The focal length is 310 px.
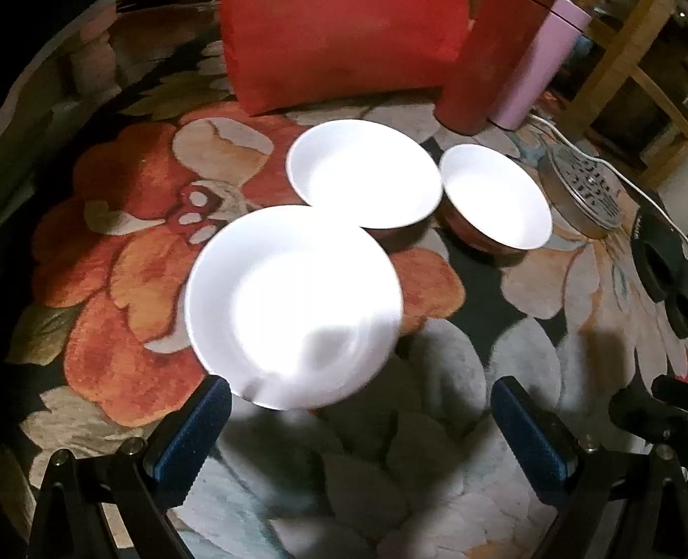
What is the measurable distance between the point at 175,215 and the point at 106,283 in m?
0.08

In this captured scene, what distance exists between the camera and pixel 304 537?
0.14m

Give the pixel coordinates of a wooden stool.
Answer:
(640, 53)

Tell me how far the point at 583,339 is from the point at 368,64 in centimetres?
34.7

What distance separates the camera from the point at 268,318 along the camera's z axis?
0.605ft

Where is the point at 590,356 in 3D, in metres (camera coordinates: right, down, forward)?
(0.240, 0.074, 0.229)

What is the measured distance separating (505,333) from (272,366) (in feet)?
0.59

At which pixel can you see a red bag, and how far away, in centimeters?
(340, 23), 20.3 centimeters

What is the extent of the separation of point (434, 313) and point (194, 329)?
16.3 centimetres

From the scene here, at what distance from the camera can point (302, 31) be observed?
20.3 cm

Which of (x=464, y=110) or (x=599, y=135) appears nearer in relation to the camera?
(x=464, y=110)

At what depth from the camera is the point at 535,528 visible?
15.5 cm

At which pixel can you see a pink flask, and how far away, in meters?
(544, 63), 0.249 meters

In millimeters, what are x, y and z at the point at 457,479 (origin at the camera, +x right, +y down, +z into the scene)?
(76, 138, 172)

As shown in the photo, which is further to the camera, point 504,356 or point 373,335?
point 504,356

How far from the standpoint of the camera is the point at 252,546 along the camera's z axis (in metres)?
0.14

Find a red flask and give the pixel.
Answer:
(500, 48)

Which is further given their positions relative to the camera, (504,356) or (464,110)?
(464,110)

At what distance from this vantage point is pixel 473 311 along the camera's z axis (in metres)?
0.23

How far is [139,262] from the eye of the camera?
202mm

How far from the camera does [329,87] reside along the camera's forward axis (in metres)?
0.28
